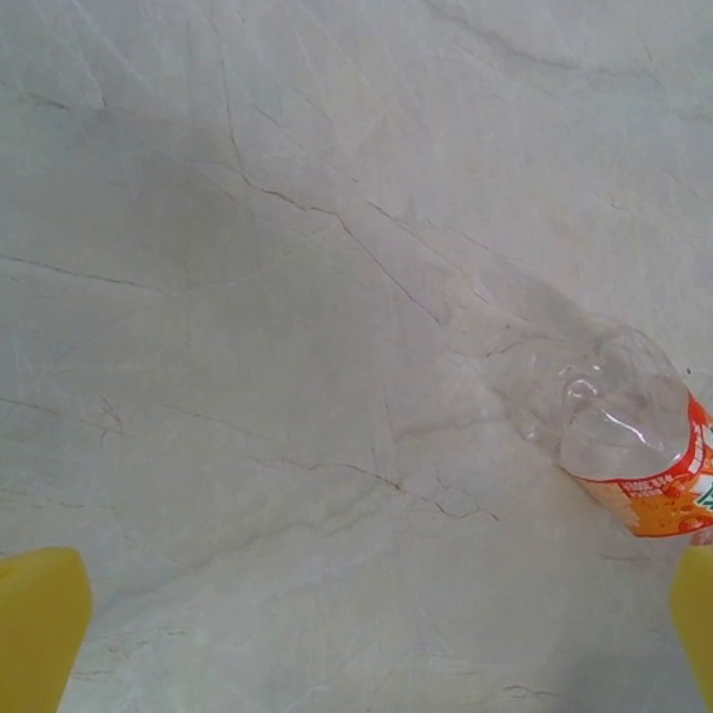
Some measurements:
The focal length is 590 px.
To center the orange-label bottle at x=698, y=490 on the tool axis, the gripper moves 12.3cm to the right and 7.0cm down.
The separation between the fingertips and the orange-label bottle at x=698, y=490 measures 17.7cm.
